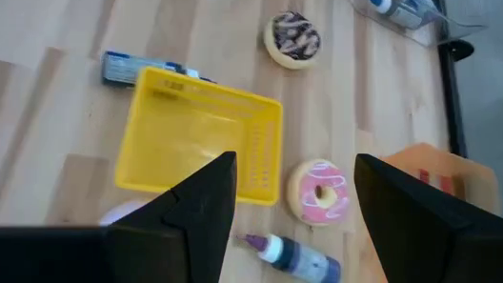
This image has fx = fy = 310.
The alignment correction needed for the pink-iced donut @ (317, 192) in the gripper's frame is 2.0 in right and 6.9 in down.
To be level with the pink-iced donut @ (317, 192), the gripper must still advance 9.2 in.
